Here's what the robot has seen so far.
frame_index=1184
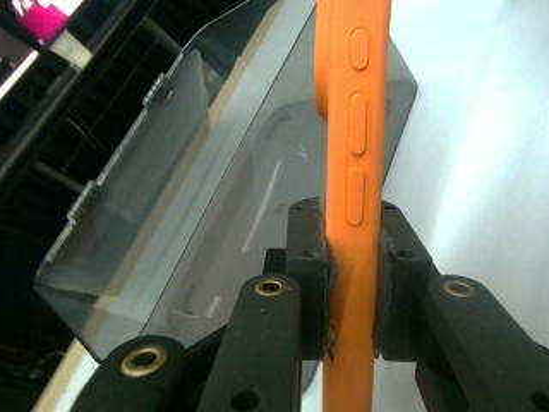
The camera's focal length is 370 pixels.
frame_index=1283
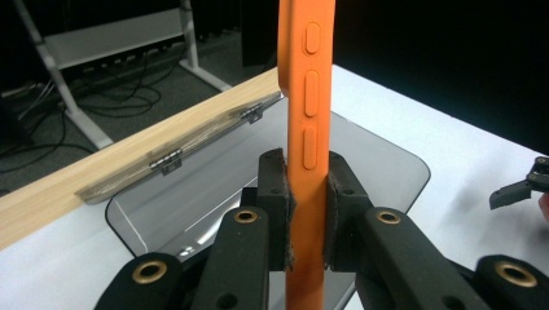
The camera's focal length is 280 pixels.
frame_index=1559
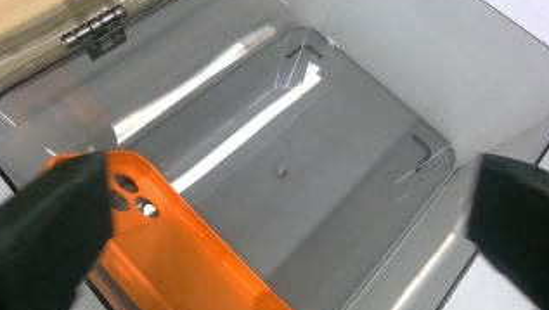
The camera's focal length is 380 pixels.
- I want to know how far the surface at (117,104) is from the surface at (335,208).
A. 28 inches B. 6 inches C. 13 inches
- B
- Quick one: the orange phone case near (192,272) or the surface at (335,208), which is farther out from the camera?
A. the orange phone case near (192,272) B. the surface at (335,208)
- B
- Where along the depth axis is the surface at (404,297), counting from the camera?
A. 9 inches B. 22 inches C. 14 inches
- A
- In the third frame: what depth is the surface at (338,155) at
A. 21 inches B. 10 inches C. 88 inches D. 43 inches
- B
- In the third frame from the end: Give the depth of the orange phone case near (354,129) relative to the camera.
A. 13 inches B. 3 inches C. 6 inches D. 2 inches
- B
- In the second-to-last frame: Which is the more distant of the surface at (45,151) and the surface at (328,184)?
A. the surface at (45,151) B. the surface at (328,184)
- A
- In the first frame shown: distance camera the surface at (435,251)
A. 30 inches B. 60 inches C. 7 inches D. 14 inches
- C
